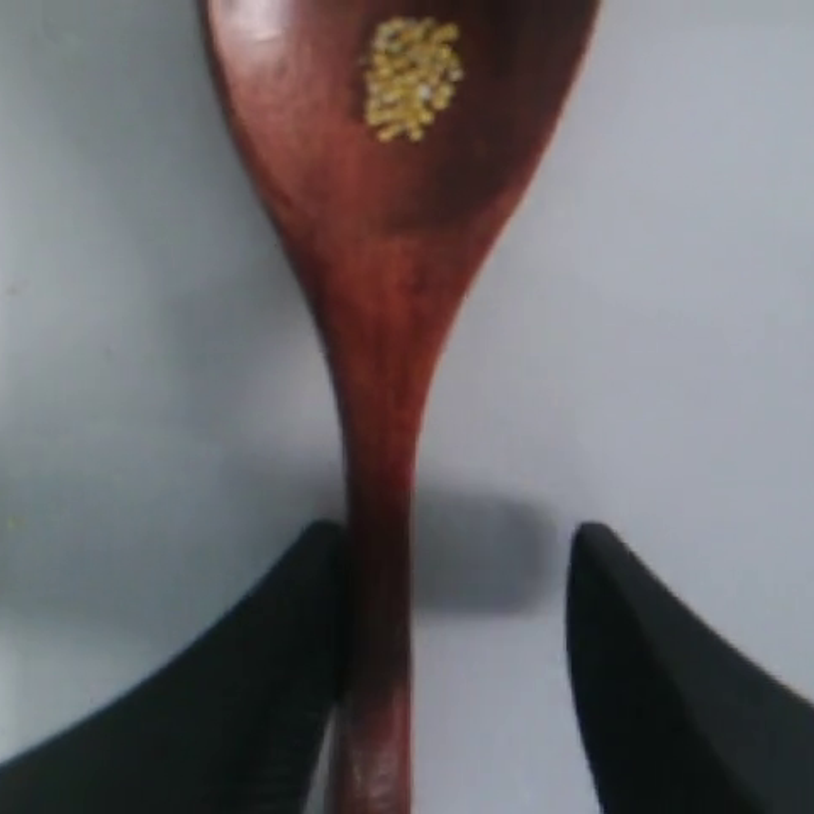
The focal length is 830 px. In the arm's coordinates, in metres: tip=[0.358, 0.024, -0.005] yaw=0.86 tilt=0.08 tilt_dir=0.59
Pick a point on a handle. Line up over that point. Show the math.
Handle: pixel (379, 509)
Where the gripper would land: (456, 567)
Gap right in the image: about -0.011 m
Gap up in the image: about 0.021 m
Image right, in the arm's axes = (cos(yaw), sin(yaw)) = (cos(0.86), sin(0.86)) = (0.652, 0.758)
Image up, in the arm's axes = (-sin(yaw), cos(yaw)) = (-0.758, 0.652)
Move = gap right * image right + gap up * image up = -0.011 * (0.652, 0.758) + 0.021 * (-0.758, 0.652) = (-0.023, 0.005) m
Goal = tip + move = (0.358, 0.024) + (-0.023, 0.005) = (0.335, 0.029) m
Distance to move = sqrt((-0.023)^2 + 0.005^2) = 0.024 m
Already lined up (within 0.02 m)? 0.024 >= 0.02, so no
